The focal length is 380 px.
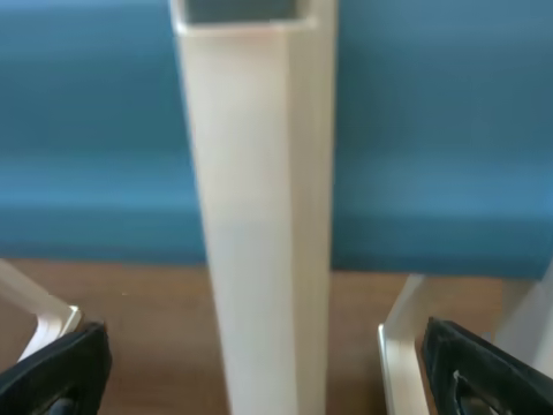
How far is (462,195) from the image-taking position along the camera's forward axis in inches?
3.67

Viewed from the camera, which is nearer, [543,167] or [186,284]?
[543,167]

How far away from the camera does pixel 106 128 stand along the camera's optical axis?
0.312 ft

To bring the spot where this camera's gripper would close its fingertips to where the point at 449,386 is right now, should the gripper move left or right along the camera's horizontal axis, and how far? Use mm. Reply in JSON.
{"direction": "right", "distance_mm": 44}

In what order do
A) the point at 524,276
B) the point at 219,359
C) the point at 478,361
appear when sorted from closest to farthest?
the point at 478,361
the point at 524,276
the point at 219,359

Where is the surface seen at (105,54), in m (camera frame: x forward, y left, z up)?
(0.088, 0.041, 0.036)

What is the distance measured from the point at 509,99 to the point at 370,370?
0.260 m

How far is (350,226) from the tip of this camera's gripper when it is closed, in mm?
34

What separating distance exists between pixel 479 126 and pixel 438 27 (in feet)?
0.079

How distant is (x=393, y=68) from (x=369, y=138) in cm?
1.6

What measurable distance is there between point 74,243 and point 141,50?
2.37 inches

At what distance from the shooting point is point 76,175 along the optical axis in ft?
0.335

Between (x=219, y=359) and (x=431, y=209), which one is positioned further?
(x=219, y=359)

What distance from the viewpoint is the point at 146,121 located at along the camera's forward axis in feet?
0.305

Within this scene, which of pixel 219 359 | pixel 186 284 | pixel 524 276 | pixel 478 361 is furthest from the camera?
pixel 186 284

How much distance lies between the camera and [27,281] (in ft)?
0.910

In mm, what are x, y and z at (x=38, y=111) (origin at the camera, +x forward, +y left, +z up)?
(96, 62, 25)

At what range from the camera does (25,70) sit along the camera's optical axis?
0.092 metres

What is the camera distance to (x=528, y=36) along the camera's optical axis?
0.078m

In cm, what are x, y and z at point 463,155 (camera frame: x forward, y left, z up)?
(8.9, -4.4, 1.2)

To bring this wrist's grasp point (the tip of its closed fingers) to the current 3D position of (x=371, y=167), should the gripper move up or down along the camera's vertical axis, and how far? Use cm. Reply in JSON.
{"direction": "up", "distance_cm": 4.1}

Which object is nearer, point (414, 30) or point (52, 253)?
point (414, 30)

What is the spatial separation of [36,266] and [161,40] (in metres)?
0.402

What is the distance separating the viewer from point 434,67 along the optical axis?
0.082m

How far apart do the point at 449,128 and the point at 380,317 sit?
0.272 meters

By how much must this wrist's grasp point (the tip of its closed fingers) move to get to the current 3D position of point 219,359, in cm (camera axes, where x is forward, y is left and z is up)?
(20.9, 4.5, -9.3)

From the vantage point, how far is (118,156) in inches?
3.87
